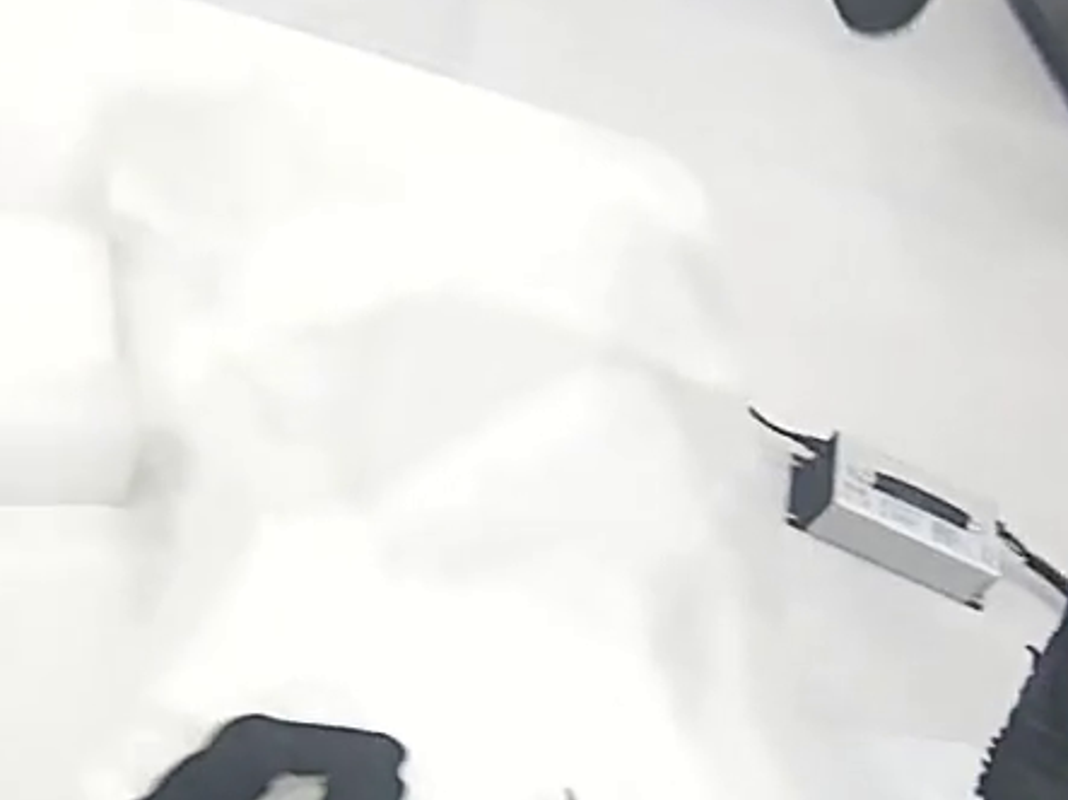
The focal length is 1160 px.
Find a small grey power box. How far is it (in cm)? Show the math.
Position in the image: (852, 502)
Edges: (794, 468), (995, 583)
Span in the image = √((995 − 794)² + (583 − 468)²) = 232 px
Actual span ≈ 29.2 cm
Distance = focal length × actual span ÷ span in the image = 1160 × 29.2 ÷ 232 = 146.0 cm
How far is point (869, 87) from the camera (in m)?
2.351
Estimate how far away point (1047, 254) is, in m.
2.164
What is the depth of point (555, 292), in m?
0.609
